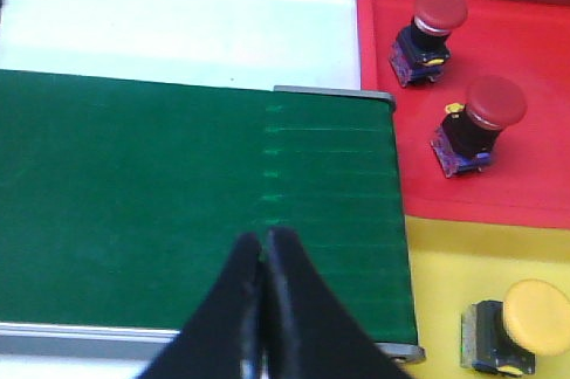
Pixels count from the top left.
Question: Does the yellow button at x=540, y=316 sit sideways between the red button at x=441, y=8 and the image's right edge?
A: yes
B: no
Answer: A

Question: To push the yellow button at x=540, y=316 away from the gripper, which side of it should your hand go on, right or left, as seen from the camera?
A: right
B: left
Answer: B

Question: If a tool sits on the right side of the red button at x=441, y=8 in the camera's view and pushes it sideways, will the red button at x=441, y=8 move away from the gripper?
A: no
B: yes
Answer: A

